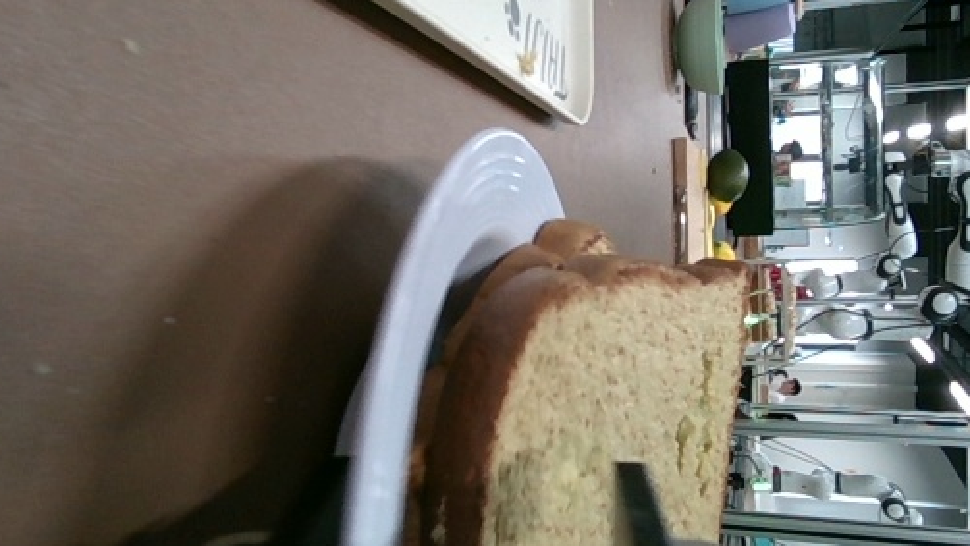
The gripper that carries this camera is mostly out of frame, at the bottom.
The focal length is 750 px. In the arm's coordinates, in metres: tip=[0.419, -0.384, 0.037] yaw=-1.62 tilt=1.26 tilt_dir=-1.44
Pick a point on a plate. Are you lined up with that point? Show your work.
Plate: at (394, 406)
Spot straight below the gripper: (485, 522)
Gap right in the picture ≈ -0.040 m
Gap up in the picture ≈ 0.030 m
Picture right, in the arm's axes = (cos(yaw), sin(yaw)) = (cos(-1.62), sin(-1.62)) = (-0.049, -0.999)
Picture up, in the arm's axes = (-sin(yaw), cos(yaw)) = (0.999, -0.049)
Move = gap right × picture right + gap up × picture up = -0.040 × (-0.049, -0.999) + 0.030 × (0.999, -0.049) = (0.032, 0.038) m
New position = tip + move = (0.419, -0.384) + (0.032, 0.038) = (0.451, -0.346) m
Length of the move = √(0.032² + 0.038²) = 0.050 m
Lined up (within 0.02 m)? 0.050 ≥ 0.02, so no
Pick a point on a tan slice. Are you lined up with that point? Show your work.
Tan slice: at (583, 444)
Spot straight below the gripper: (485, 522)
Gap right in the picture ≈ 0.026 m
Gap up in the picture ≈ 0.012 m
Picture right, in the arm's axes = (cos(yaw), sin(yaw)) = (cos(-1.62), sin(-1.62)) = (-0.049, -0.999)
Picture up, in the arm's axes = (-sin(yaw), cos(yaw)) = (0.999, -0.049)
Move = gap right × picture right + gap up × picture up = 0.026 × (-0.049, -0.999) + 0.012 × (0.999, -0.049) = (0.011, -0.027) m
New position = tip + move = (0.419, -0.384) + (0.011, -0.027) = (0.430, -0.411) m
Length of the move = √(0.011² + (-0.027)²) = 0.029 m
Lined up (within 0.02 m)? 0.029 ≥ 0.02, so no
